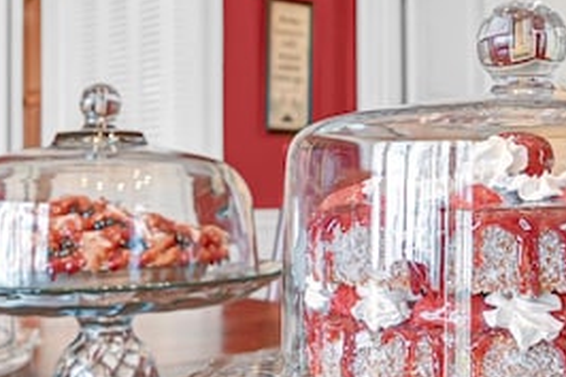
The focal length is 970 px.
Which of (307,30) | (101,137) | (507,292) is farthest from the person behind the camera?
(307,30)

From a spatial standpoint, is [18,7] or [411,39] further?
[411,39]

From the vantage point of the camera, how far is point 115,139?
105cm

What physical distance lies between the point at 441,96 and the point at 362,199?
146 inches

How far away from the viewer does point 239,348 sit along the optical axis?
122cm

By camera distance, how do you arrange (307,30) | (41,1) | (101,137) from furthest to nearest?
(41,1), (307,30), (101,137)

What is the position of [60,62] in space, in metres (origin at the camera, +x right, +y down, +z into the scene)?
(-1.13, -0.63, 5.00)

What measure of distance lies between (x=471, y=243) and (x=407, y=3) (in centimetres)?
363

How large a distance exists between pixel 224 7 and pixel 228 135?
0.48 m

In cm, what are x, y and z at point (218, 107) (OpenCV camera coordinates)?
(-25, -31, 378)

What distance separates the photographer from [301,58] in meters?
4.03

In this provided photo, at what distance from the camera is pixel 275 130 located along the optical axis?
395cm

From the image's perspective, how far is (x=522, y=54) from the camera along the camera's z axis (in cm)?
65

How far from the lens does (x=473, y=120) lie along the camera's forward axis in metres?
0.62

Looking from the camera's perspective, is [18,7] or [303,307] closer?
[303,307]

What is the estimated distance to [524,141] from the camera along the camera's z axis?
0.60 meters

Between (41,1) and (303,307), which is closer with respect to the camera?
(303,307)

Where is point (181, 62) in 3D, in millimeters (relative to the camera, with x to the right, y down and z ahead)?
(-406, -497, 3955)

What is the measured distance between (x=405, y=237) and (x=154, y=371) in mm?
394

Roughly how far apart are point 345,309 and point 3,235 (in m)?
0.42

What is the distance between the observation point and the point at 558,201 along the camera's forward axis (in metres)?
0.56

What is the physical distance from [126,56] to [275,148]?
0.98m

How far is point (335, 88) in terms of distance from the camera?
13.7 ft
